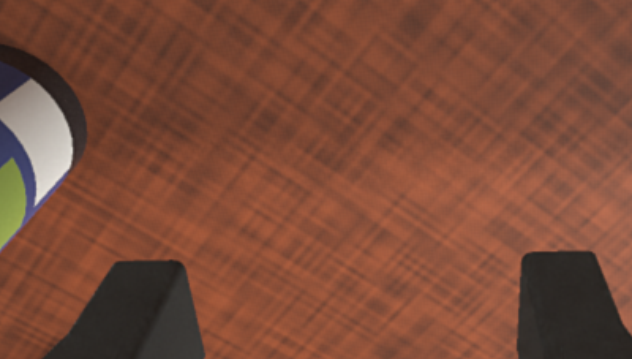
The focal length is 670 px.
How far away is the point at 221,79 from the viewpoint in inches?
10.99

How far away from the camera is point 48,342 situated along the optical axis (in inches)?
14.01

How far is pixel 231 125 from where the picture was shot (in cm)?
28.9

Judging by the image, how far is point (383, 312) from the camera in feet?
1.08

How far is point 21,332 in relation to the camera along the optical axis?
35.4cm

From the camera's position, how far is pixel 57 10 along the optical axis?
0.27m

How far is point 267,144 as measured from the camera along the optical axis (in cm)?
29.1

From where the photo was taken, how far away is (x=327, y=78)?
0.899 ft

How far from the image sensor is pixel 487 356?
338 millimetres
